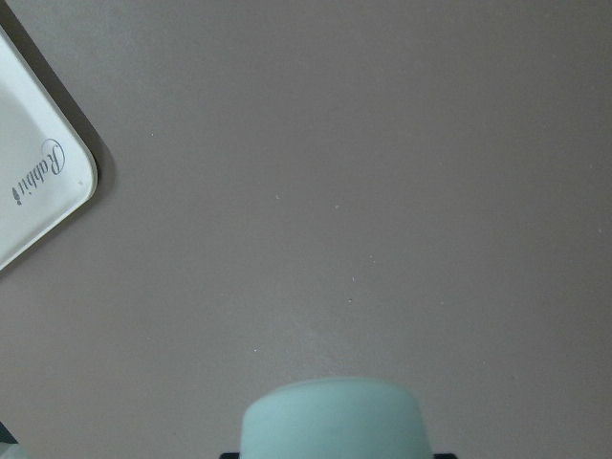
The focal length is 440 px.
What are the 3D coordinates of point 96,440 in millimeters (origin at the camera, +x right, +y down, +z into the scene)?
(-250, 247, 526)

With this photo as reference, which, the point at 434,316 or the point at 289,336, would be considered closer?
the point at 434,316

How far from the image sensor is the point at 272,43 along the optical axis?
0.304 meters

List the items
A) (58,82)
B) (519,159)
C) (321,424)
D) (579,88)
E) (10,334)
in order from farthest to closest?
1. (10,334)
2. (58,82)
3. (519,159)
4. (579,88)
5. (321,424)

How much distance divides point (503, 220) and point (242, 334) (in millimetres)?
239

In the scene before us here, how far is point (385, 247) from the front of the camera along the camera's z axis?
1.092ft

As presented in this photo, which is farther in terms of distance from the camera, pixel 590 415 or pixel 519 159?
pixel 590 415

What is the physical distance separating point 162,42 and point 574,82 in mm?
277

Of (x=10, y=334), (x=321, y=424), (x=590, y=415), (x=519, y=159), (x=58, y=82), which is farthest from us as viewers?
(x=10, y=334)

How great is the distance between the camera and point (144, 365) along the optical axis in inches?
17.91

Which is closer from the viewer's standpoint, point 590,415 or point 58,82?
point 590,415

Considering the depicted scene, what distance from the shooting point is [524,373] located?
0.337 metres

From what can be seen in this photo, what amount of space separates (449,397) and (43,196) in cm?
39.6

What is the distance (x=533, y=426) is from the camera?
351 mm

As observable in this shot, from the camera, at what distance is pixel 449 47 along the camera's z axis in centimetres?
27.4

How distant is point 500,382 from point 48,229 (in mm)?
415

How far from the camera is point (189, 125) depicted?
13.53 inches

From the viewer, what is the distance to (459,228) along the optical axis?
312 millimetres

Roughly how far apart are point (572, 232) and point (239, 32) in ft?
0.857

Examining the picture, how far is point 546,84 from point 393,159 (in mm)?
101

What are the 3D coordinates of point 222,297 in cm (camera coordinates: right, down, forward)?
(-7.5, 5.8, 39.4)

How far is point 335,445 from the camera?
112mm

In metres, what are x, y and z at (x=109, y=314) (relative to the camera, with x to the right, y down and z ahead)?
(-0.196, 0.082, 0.443)
